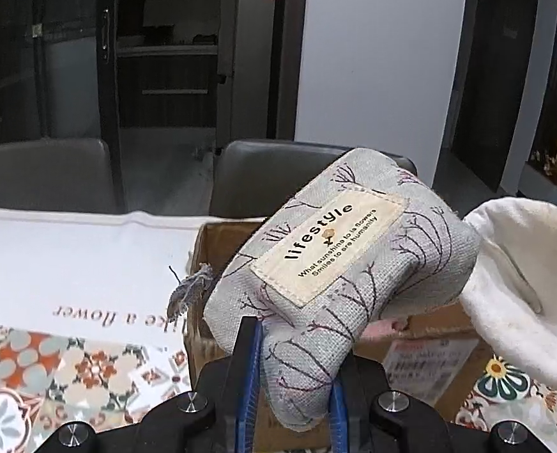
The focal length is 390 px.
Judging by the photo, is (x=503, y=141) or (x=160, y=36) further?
(x=160, y=36)

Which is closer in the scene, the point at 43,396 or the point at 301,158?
the point at 43,396

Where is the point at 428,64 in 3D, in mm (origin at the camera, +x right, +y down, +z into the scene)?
(549, -600, 1290)

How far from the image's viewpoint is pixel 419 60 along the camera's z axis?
4.214 feet

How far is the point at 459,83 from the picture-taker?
3214 mm

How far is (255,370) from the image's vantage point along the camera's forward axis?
0.088 metres

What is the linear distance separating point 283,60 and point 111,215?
90.9 cm

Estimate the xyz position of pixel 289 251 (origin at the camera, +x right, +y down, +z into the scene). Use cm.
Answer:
(0.3, 0.8, 12.3)

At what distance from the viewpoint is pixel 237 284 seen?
0.406ft

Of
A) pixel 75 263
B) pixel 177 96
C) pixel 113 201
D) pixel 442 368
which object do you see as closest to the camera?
pixel 442 368

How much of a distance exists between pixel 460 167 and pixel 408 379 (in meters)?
3.350

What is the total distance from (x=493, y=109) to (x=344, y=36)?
2.148m

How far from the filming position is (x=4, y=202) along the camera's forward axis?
0.653 meters

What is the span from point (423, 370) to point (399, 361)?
2.8 centimetres

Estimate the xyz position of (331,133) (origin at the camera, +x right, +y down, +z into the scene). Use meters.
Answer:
(0.195, -0.347, 1.431)

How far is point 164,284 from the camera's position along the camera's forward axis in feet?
1.657

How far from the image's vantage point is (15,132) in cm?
149.1

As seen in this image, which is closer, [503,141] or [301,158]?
[301,158]

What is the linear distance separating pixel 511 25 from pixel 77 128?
9.863ft

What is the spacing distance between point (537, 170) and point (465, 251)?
2.625 meters

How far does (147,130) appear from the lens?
3257 millimetres

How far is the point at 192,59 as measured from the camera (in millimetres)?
3026

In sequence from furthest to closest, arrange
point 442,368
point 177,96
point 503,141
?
point 177,96 → point 503,141 → point 442,368
